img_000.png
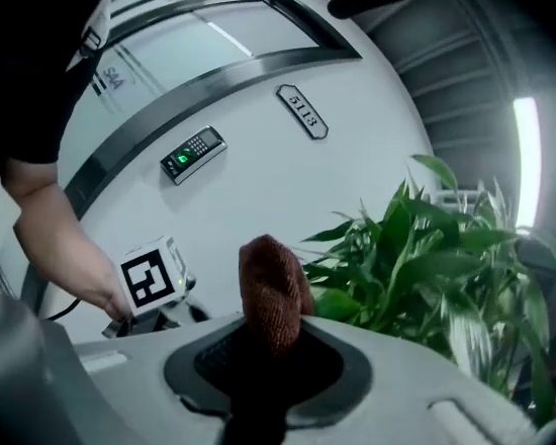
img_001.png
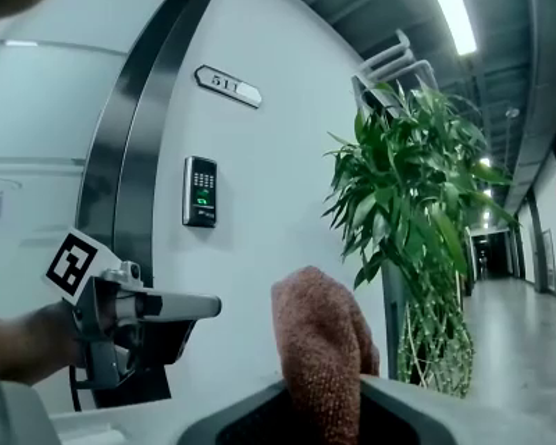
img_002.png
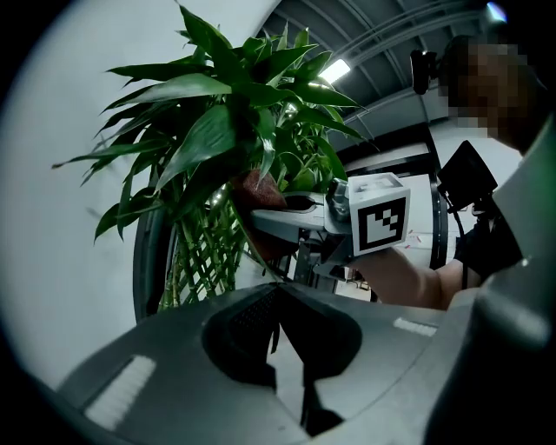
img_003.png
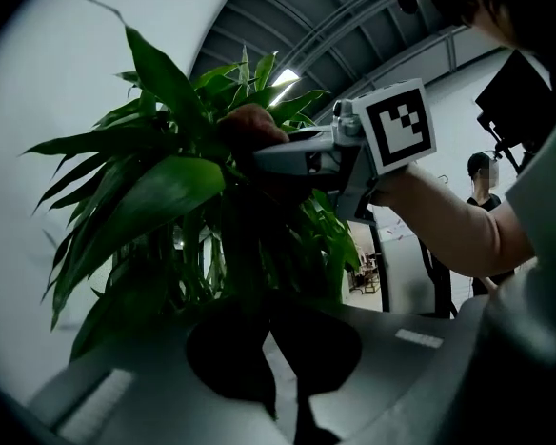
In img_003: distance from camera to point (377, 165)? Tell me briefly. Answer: Roughly 0.101 metres from the viewpoint.
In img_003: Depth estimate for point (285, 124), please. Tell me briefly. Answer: Looks like 0.304 metres.
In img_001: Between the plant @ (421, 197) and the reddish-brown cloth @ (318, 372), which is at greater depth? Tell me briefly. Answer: That would be the plant.
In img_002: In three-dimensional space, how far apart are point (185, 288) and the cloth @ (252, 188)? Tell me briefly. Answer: Roughly 0.325 metres in a straight line.
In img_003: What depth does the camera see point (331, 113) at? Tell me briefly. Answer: Close to 1.598 metres.
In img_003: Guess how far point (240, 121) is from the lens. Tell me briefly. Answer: Depth: 0.128 metres.
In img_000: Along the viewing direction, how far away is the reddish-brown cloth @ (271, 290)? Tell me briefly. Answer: Somewhere near 0.080 metres.
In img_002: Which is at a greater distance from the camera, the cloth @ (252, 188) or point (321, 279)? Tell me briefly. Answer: Point (321, 279), it's more distant.
